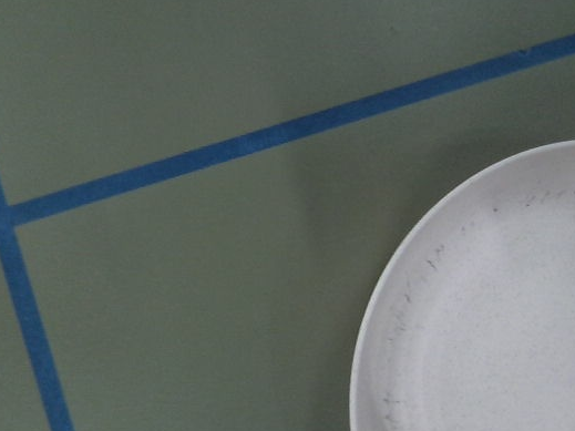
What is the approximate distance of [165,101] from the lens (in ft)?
0.82

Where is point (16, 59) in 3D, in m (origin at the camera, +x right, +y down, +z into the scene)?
(-0.129, -0.074, 0.246)

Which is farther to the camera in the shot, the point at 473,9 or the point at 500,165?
the point at 473,9

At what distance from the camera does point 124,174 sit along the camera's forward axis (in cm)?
24.6

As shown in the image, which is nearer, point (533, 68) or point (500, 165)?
point (500, 165)

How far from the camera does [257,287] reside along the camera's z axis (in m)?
0.25

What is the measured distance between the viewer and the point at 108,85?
248 millimetres

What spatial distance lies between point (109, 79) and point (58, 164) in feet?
0.15

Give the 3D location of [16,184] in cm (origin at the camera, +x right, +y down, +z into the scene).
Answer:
(-12.7, -1.5, 24.3)

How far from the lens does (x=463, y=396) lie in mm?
245

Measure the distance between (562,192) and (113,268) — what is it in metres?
0.22

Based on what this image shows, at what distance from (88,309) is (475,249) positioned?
0.610 feet

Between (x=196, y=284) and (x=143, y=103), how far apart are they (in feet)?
0.30

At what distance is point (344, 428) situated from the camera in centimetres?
24.5

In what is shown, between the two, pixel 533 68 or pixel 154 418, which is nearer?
pixel 154 418

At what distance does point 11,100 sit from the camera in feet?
0.80

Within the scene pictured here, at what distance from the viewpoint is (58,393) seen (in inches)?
9.37

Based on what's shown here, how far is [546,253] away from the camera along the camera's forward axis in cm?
25.1

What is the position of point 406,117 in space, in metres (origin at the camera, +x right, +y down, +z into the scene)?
(0.058, -0.048, 0.255)

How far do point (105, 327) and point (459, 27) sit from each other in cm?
22.6

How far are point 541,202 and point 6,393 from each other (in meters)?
0.27
